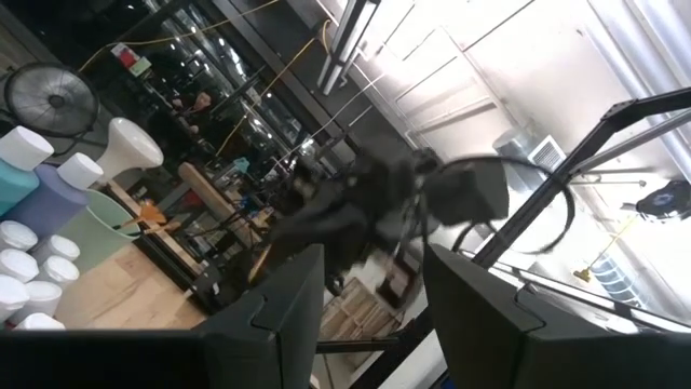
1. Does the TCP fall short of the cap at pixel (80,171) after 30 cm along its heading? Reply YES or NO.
NO
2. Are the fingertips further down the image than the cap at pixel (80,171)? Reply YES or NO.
YES
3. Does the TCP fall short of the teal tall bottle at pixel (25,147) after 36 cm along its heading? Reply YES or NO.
NO
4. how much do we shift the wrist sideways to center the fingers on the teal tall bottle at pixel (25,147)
252 mm left
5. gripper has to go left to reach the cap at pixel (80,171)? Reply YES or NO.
YES
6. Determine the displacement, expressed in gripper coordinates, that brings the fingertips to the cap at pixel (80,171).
248 mm left / 27 mm down / 199 mm forward
